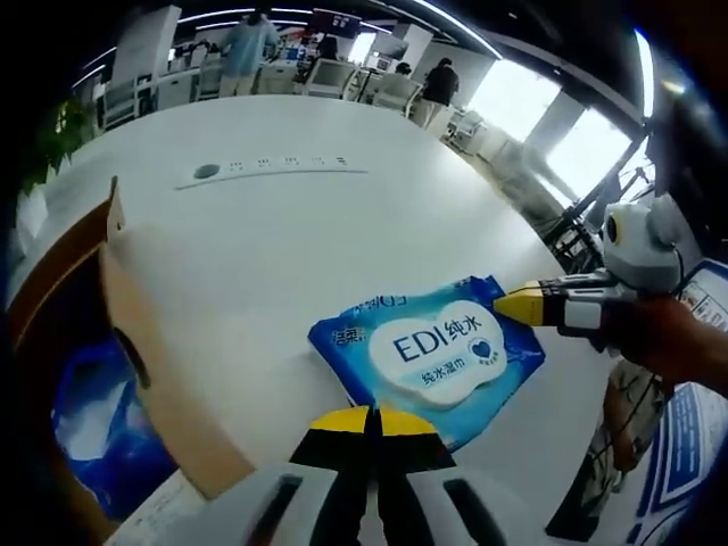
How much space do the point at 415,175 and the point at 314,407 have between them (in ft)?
1.357

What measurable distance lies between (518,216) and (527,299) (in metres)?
0.480

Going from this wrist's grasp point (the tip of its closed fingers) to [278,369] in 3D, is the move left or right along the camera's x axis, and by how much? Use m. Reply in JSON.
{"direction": "left", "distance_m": 0.067}

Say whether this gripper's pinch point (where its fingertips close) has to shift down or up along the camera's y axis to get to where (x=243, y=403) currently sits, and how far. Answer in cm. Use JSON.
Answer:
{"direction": "down", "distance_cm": 2.2}

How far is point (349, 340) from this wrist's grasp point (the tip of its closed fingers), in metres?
0.030

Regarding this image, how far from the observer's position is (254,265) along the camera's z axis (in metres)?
0.192

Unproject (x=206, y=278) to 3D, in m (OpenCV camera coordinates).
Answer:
(-0.145, -0.016, 0.168)

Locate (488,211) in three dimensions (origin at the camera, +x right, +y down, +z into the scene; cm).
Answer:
(23.9, -18.0, 44.2)

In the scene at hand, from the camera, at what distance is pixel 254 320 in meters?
0.168

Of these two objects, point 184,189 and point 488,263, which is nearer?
point 184,189

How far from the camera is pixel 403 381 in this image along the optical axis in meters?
0.126

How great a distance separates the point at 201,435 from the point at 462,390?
173mm

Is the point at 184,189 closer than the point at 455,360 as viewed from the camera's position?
No

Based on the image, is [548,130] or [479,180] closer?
[479,180]

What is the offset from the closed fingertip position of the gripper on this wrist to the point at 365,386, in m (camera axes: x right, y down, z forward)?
(-0.003, -0.003, -0.003)

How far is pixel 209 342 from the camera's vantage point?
144 millimetres

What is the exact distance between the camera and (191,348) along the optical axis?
0.445ft

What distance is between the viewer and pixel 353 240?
0.249 m

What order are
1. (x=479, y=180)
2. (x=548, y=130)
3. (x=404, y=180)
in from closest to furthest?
(x=404, y=180) < (x=479, y=180) < (x=548, y=130)

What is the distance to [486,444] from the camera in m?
0.169

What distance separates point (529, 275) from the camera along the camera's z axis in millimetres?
358

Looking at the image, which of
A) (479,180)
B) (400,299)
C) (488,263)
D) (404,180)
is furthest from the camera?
(479,180)

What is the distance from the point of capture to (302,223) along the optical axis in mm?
239

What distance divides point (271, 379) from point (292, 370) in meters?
0.017

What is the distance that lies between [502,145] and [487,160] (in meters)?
0.439

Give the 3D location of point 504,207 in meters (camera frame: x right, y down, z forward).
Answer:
(0.321, -0.221, 0.505)

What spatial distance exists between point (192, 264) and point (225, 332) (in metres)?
0.079
